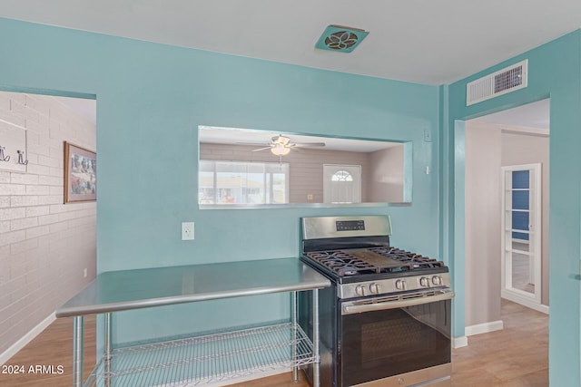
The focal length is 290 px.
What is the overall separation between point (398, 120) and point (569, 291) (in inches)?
61.0

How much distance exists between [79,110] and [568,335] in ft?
15.5

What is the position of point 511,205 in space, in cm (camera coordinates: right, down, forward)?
(294, 16, 387)

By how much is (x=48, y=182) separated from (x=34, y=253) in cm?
69

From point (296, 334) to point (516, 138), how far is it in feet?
12.1

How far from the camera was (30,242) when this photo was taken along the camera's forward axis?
2.59 metres

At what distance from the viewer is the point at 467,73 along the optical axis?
225 centimetres

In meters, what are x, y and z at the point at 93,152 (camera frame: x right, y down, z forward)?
(-2.66, -0.55, 3.91)

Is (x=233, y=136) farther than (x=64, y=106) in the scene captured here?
Yes

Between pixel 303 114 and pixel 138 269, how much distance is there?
151 cm

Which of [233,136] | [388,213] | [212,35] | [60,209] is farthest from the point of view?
[233,136]

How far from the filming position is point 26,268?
2547mm

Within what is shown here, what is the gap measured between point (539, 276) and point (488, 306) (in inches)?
41.4

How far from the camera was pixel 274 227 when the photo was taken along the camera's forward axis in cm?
209

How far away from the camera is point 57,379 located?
2.00 meters

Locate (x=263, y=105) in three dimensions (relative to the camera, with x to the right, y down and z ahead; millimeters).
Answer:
(-188, -619, 2041)

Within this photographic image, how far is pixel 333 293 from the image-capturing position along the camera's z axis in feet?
5.31

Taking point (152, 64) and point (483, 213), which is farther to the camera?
point (483, 213)

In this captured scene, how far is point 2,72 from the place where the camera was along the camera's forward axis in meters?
1.57

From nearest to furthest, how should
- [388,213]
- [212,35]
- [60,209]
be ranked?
[212,35]
[388,213]
[60,209]

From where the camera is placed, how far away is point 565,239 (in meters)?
1.67

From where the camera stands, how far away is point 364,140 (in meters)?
2.36

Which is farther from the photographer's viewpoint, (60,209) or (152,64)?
(60,209)
